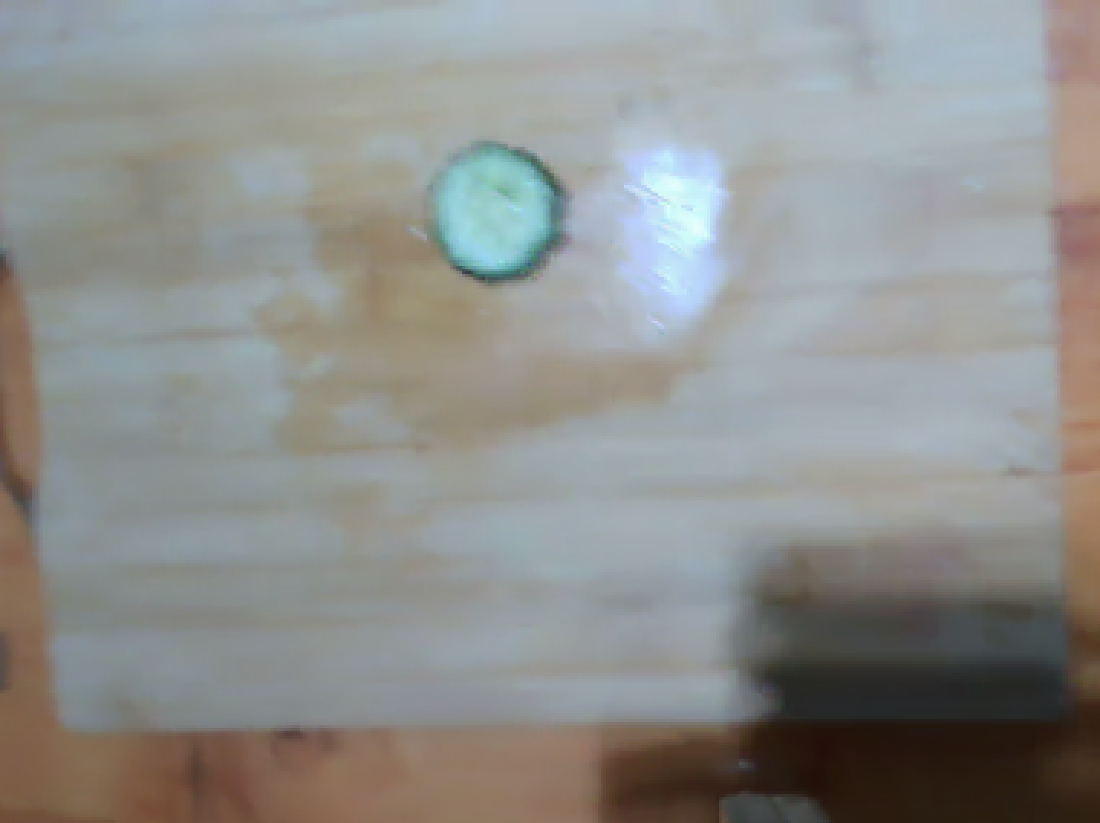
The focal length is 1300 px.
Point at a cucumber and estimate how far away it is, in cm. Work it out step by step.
Position in the image: (495, 215)
Opposite edges: (496, 142), (496, 281)
Span in pixels = 281 − 142 = 139 px
True span ≈ 4.1 cm
Distance = focal length × true span ÷ span in pixels = 1300 × 4.1 ÷ 139 = 38.3 cm
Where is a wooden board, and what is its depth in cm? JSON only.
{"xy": [472, 521], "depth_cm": 42.2}
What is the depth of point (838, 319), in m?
0.40
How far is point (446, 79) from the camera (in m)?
0.41
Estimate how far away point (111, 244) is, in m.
0.43
